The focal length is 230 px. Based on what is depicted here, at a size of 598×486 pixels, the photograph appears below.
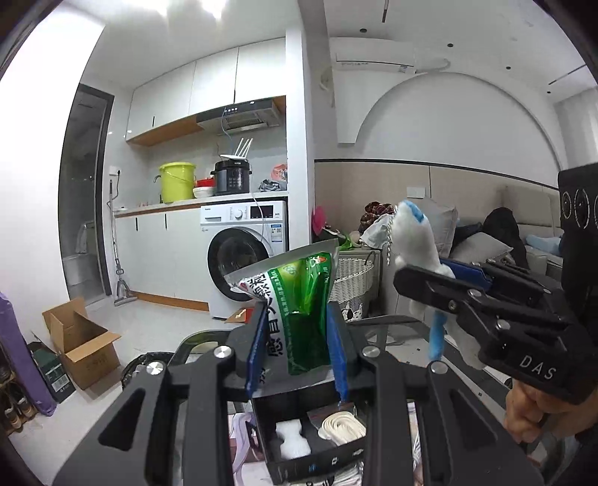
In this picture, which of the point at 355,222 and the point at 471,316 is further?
the point at 355,222

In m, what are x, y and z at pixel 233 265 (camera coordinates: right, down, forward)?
(-0.437, 0.112, 1.515)

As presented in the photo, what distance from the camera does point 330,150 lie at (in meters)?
1.802

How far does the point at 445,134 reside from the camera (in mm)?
1588

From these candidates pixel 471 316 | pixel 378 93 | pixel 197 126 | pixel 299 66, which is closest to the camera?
pixel 471 316

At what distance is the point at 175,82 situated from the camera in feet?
4.984

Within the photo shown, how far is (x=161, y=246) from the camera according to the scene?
1.653m

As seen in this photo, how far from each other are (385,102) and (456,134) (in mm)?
735

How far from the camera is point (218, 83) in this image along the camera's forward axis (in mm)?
1473

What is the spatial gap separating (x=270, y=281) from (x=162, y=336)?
152.9 centimetres

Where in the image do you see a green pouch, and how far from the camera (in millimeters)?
(299,310), 113 millimeters

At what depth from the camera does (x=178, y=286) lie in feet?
5.548

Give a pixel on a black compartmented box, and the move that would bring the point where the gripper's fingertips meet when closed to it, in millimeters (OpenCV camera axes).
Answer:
[310, 440], offset (18, 236, 109)

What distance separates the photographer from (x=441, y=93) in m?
1.499

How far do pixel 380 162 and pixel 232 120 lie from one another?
1.296 m

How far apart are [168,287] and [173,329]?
49.6 cm

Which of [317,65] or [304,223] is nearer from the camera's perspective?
[304,223]

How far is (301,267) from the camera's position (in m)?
0.123

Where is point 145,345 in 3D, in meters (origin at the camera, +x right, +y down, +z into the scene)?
(-0.942, 0.601, 1.104)
